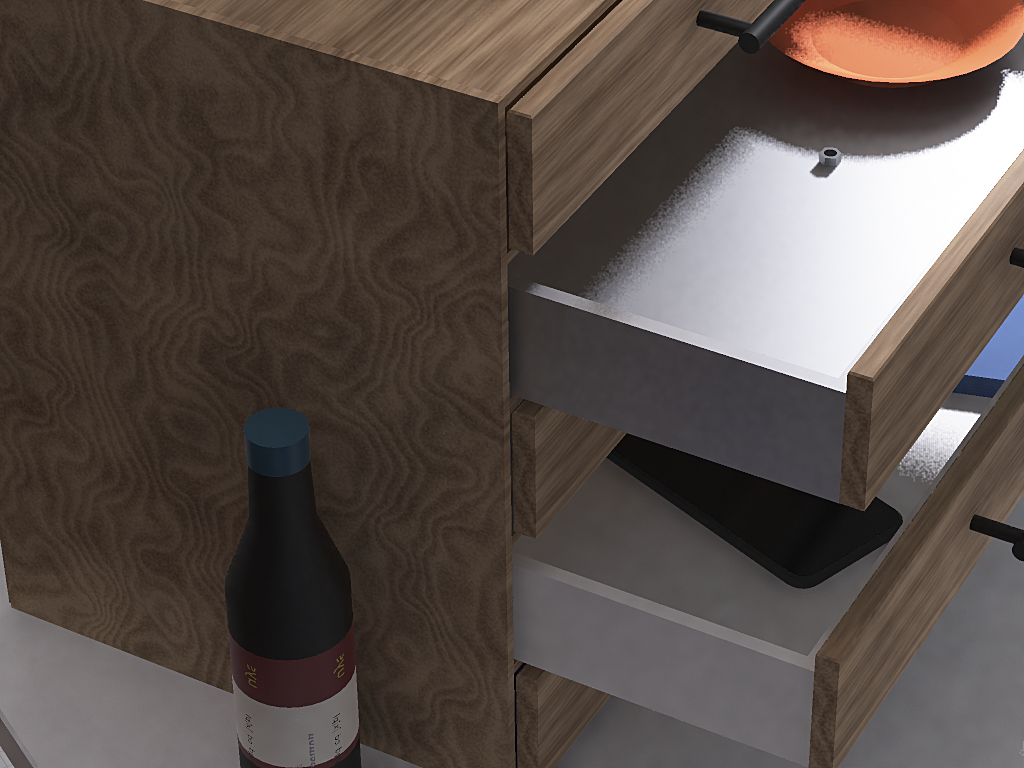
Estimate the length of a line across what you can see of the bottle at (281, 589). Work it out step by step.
True size ≈ 5.9 cm
Edges: (225, 593), (350, 585)
Size in pixels = √((350 − 225)² + (593 − 585)²) = 125 px
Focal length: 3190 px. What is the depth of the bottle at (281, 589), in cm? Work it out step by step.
Distance from the camera = focal length × true size ÷ size in pixels = 3190 × 5.9 ÷ 125 = 150.6 cm
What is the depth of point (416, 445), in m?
1.481
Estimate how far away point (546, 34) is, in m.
1.385
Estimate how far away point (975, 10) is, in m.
1.685
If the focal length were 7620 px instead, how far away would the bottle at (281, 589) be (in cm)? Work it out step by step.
Distance from the camera = focal length × true size ÷ size in pixels = 7620 × 5.9 ÷ 125 = 359.7 cm
